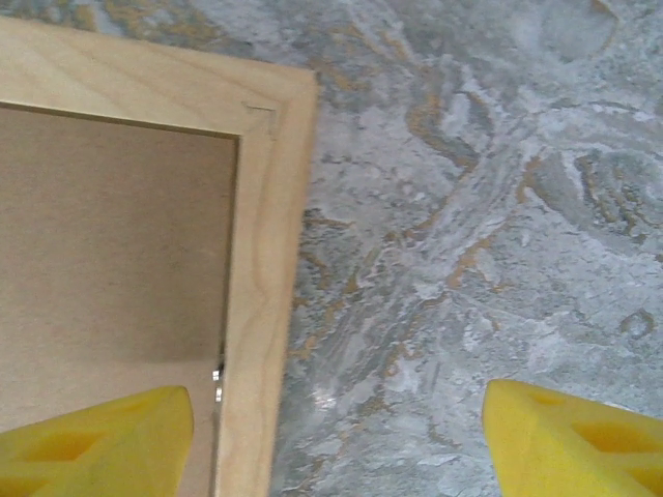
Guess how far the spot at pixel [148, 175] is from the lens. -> 0.092 m
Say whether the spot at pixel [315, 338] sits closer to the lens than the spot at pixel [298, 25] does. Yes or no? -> no
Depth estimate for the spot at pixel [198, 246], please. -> 0.099 m
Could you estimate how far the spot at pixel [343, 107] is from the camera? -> 0.102 m
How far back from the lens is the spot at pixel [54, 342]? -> 0.101 m
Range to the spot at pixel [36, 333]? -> 0.100 m
